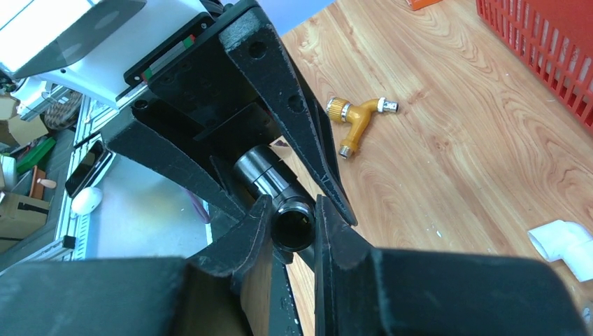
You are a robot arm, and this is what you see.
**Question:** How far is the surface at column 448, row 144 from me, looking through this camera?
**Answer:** 0.408 m.

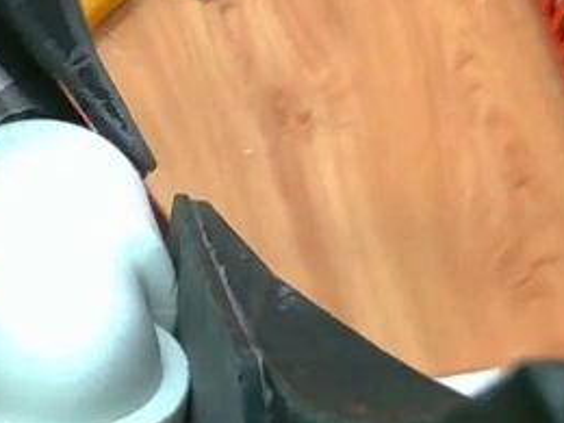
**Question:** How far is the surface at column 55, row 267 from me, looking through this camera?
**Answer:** 0.110 m.

